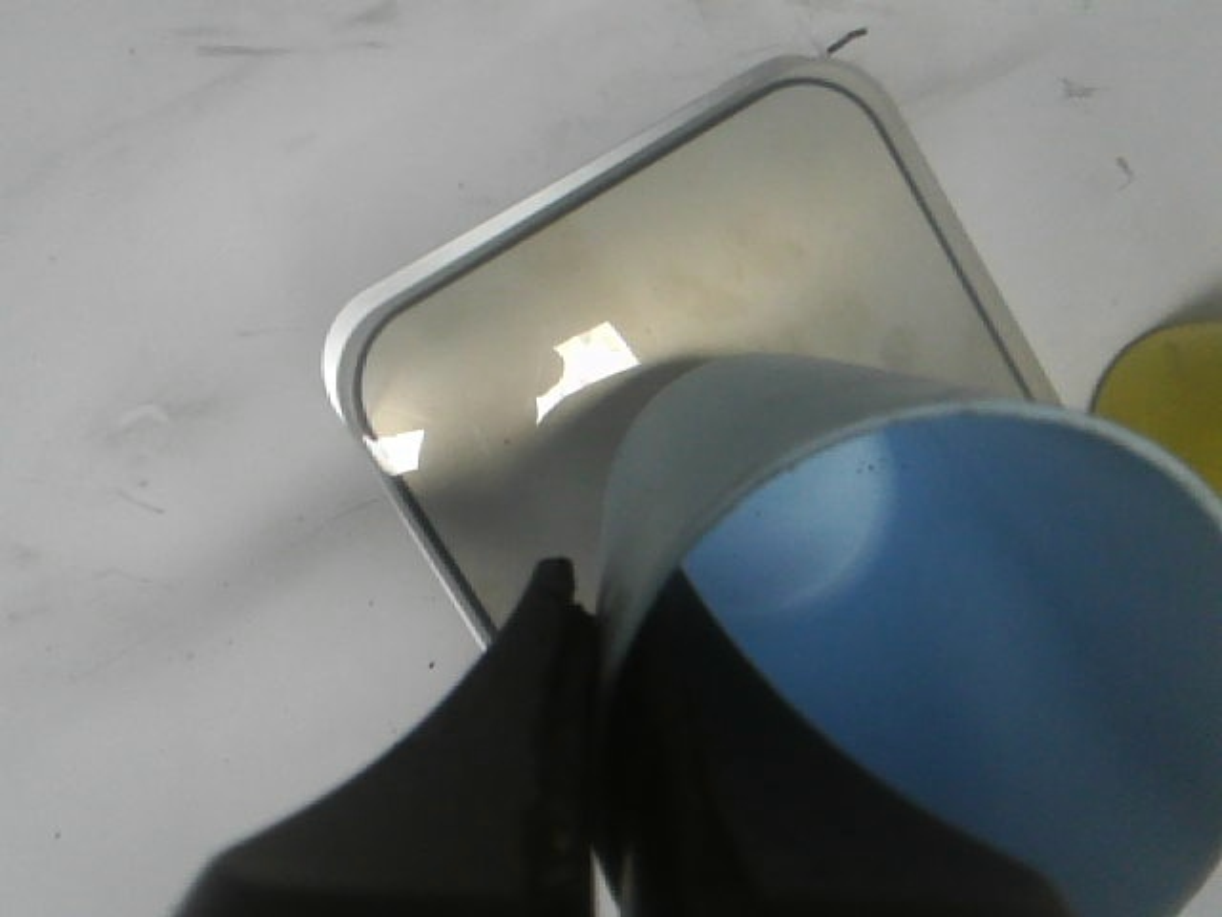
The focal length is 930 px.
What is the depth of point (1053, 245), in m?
0.260
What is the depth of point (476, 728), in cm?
8.0
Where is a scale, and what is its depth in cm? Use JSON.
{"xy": [774, 220], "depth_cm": 20.8}
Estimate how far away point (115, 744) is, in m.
0.228
